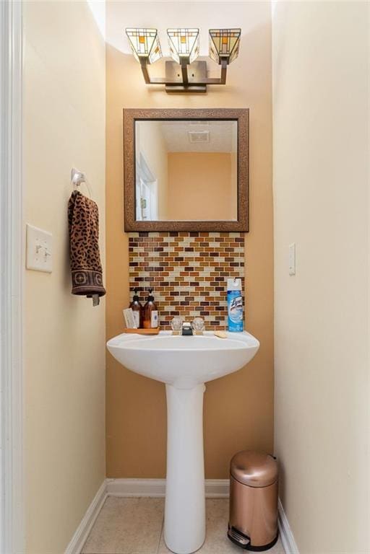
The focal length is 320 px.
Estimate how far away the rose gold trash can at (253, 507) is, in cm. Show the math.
Opposite edges: (253, 451), (252, 551)
Physical size ≈ 37.9 cm
Size in the image = √((253 − 252)² + (551 − 451)²) = 100 px
Depth = focal length × physical size / size in the image = 320 × 37.9 / 100 = 121.3 cm
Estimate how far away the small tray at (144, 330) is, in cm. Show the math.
Opposite edges: (124, 332), (159, 331)
Physical size ≈ 16.0 cm
Size in the image = √((159 − 124)² + (332 − 331)²) = 35 px
Depth = focal length × physical size / size in the image = 320 × 16.0 / 35 = 146.3 cm
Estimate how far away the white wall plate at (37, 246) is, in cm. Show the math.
Opposite edges: (39, 228), (38, 271)
Physical size ≈ 12.5 cm
Size in the image = √((39 − 38)² + (271 − 228)²) = 43 px
Depth = focal length × physical size / size in the image = 320 × 12.5 / 43 = 93.0 cm
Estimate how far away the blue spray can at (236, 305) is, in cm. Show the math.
Opposite edges: (234, 278), (235, 332)
Physical size ≈ 24.9 cm
Size in the image = √((235 − 234)² + (332 − 278)²) = 54 px
Depth = focal length × physical size / size in the image = 320 × 24.9 / 54 = 147.6 cm
